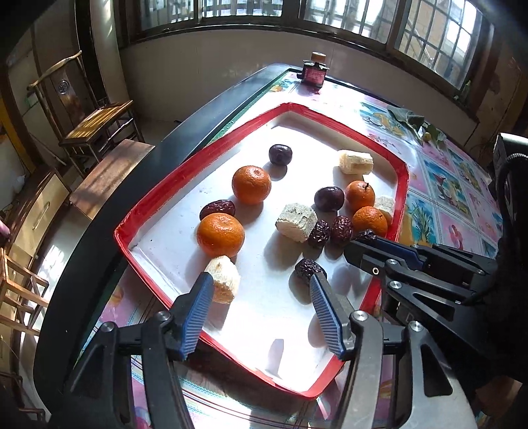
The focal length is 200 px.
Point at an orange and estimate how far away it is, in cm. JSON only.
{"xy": [220, 234], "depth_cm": 13.8}
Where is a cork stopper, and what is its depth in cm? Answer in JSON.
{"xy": [317, 57], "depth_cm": 32.9}
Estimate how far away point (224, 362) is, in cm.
12.0
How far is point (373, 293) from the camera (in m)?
0.133
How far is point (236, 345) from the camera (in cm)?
12.8
